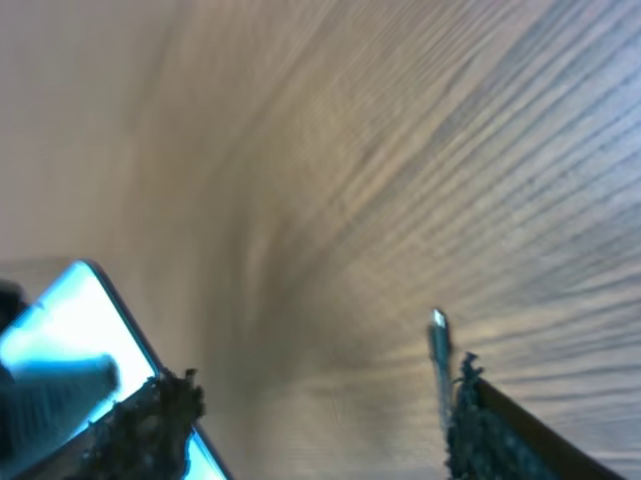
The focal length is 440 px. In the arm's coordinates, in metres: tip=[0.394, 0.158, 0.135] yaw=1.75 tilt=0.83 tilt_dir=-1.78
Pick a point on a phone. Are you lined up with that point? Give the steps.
Phone: pixel (74, 338)
Spot straight below the gripper: (558, 283)
Error right in the image ≈ -0.183 m
Error up in the image ≈ -0.038 m
Image right, in the arm's axes = (cos(yaw), sin(yaw)) = (cos(1.75), sin(1.75)) = (-0.178, 0.984)
Image up, in the arm's axes = (-sin(yaw), cos(yaw)) = (-0.984, -0.178)
Move = error right * image right + error up * image up = -0.183 * (-0.178, 0.984) + (-0.038) * (-0.984, -0.178) = (0.070, -0.173) m
Goal = tip + move = (0.394, 0.158) + (0.070, -0.173) = (0.464, -0.015) m
Length of the move = sqrt(0.070^2 + (-0.173)^2) = 0.187 m
Lined up (within 0.02 m)? 0.187 >= 0.02, so no
